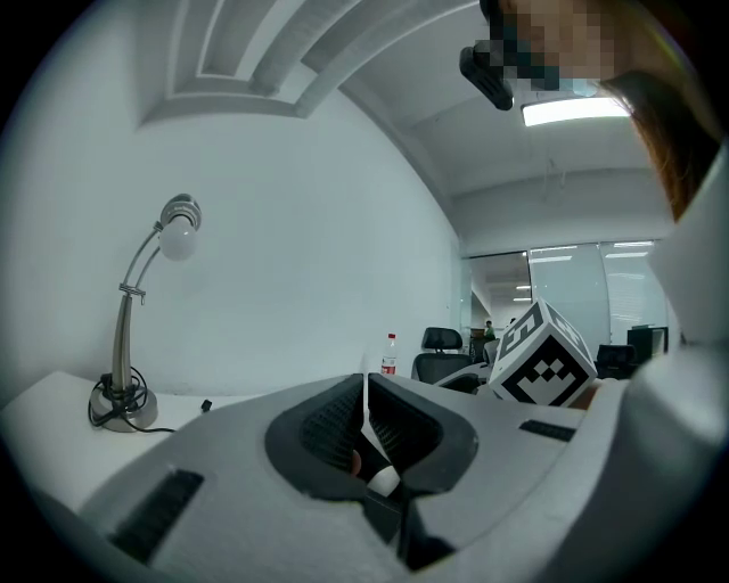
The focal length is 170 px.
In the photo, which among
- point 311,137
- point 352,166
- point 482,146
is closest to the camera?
point 311,137

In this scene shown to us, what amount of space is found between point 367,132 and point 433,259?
111.9 cm

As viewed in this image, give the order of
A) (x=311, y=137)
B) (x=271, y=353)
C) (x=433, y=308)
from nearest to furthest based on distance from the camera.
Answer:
(x=271, y=353) < (x=311, y=137) < (x=433, y=308)

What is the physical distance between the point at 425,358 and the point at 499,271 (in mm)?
3841

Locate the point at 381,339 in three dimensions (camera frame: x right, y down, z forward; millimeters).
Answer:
(80, 259, 874)

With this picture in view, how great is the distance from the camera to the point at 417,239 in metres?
1.25

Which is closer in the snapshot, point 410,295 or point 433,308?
point 410,295

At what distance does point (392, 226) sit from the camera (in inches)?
39.63

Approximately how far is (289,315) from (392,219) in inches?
32.28

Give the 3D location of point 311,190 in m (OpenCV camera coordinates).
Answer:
(-0.214, -0.395, 0.609)

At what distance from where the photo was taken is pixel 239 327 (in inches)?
16.64

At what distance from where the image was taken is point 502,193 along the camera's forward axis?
2.10m

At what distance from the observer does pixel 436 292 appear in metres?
1.49

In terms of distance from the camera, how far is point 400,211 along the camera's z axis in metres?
1.09

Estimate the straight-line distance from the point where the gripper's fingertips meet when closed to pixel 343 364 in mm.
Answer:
643

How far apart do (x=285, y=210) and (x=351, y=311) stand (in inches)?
18.67

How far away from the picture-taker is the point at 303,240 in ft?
1.92

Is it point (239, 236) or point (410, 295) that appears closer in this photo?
point (239, 236)

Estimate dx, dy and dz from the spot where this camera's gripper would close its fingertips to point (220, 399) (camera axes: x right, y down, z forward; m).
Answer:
(-0.390, 0.234, 0.217)

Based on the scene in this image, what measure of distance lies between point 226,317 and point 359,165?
0.93m

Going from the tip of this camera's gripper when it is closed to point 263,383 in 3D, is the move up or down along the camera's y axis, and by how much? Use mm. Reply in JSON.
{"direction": "down", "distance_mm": 237}

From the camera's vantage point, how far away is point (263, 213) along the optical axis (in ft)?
1.57

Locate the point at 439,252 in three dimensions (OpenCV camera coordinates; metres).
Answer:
(0.721, -0.375, 1.592)

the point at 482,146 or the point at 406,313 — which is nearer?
the point at 406,313

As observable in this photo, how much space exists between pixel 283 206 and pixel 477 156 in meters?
2.76

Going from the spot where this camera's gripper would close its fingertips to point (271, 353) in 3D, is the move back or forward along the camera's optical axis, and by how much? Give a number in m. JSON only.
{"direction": "forward", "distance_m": 0.373}

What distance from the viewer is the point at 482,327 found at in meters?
4.51
